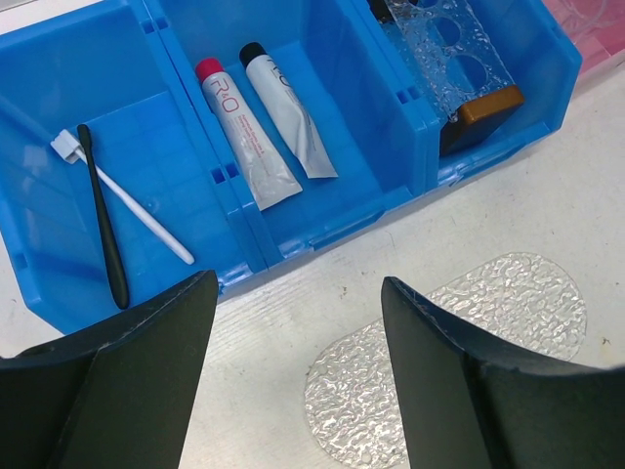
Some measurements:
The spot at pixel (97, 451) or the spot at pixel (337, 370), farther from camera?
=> Looks like the spot at pixel (337, 370).
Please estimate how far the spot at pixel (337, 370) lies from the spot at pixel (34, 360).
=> The distance is about 31.0 centimetres.
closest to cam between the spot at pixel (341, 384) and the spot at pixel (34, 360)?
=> Closer: the spot at pixel (34, 360)
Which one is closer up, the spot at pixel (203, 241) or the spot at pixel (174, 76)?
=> It's the spot at pixel (174, 76).
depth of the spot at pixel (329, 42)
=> Close to 35.0 centimetres.
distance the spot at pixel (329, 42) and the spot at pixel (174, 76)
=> I get 15.0 centimetres.
